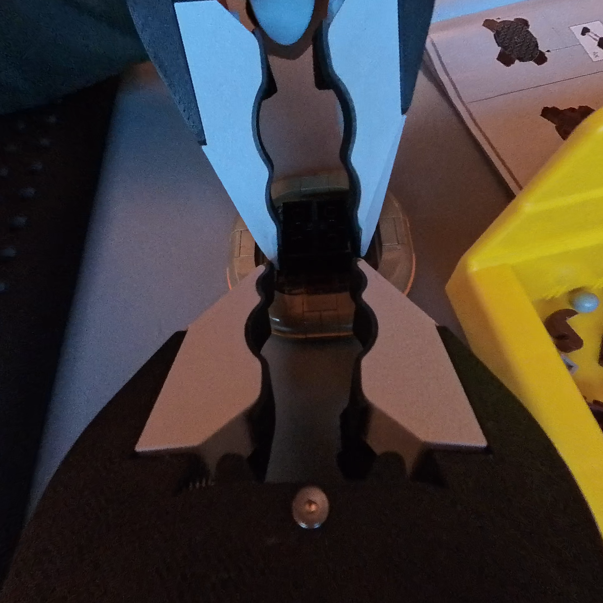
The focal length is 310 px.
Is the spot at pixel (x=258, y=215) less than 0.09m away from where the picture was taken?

No.

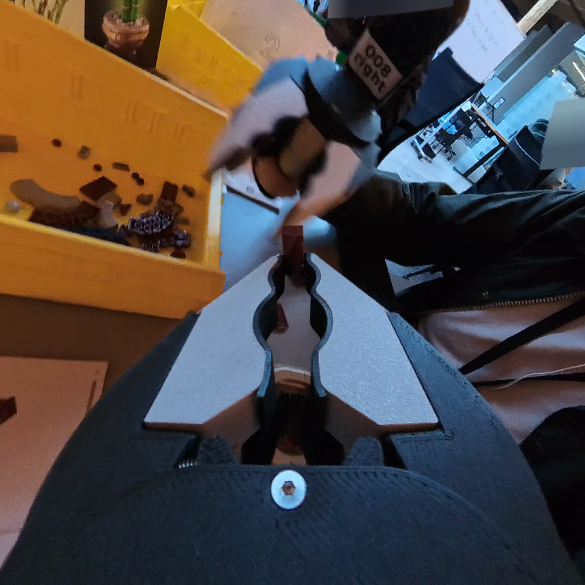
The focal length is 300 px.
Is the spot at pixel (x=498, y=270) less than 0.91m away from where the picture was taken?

Yes.

